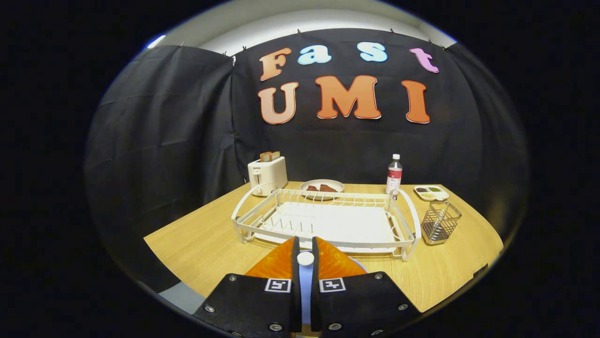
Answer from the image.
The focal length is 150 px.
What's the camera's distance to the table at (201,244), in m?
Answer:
0.286 metres
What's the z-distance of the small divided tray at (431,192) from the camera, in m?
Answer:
0.494 metres
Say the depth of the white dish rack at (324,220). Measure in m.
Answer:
0.413 metres
